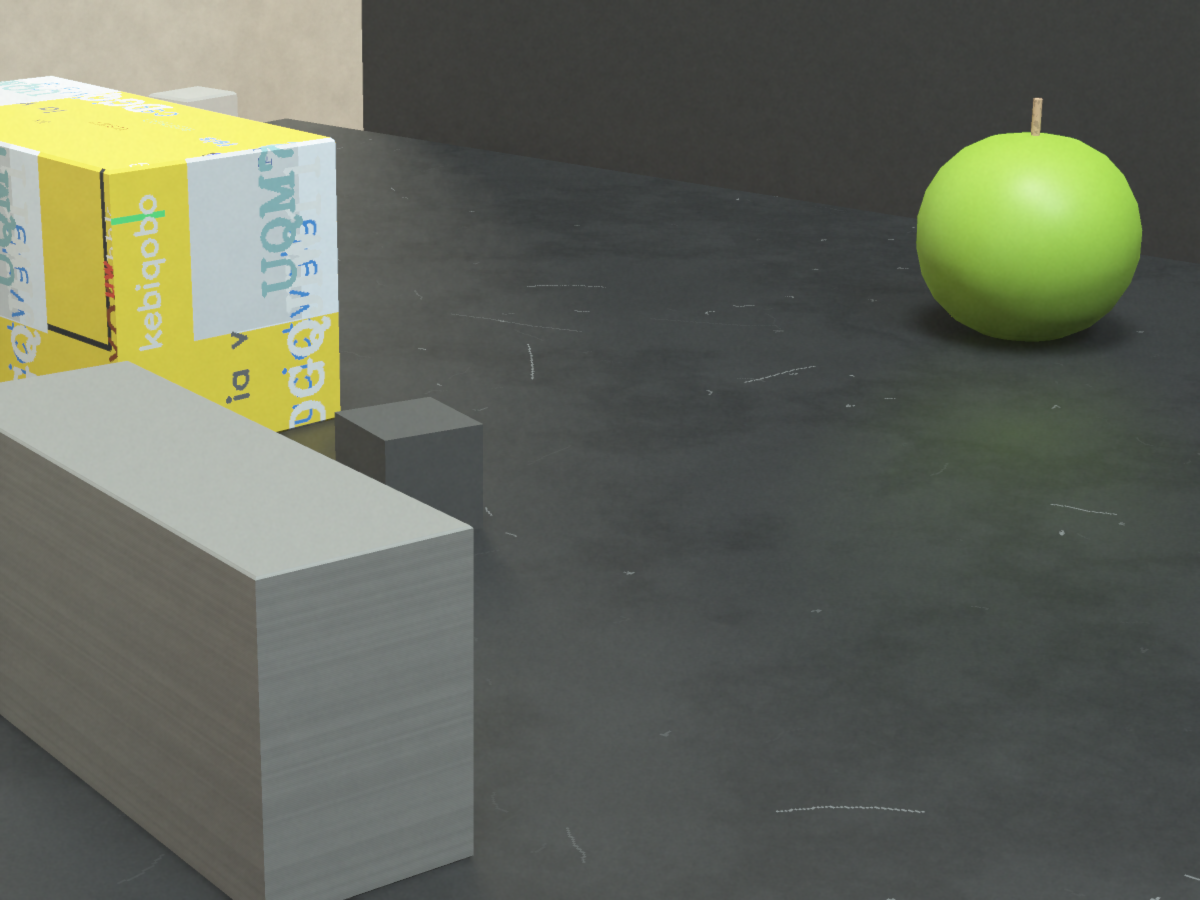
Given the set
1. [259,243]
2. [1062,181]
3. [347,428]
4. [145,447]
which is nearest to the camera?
[145,447]

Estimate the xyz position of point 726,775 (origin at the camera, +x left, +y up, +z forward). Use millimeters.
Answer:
(-21, -55, 390)

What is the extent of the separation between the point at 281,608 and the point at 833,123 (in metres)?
0.606

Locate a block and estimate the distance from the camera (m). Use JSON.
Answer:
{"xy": [417, 453], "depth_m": 0.491}

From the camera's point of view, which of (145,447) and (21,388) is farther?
(21,388)

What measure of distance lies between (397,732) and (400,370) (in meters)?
0.284

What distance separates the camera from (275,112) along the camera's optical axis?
4270mm

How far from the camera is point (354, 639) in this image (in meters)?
0.336

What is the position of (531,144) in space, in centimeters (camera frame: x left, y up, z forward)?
(2.9, 13.0, 99.0)

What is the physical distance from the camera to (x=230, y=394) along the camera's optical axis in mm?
553

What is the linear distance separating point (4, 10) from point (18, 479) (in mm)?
3624

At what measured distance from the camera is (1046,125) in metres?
0.844

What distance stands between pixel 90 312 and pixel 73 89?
0.111 metres

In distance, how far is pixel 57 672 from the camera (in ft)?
1.261

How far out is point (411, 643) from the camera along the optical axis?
0.343 metres

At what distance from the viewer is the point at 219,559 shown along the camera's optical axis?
33.0 cm

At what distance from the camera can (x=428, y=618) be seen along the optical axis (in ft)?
1.127

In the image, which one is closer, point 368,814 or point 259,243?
point 368,814
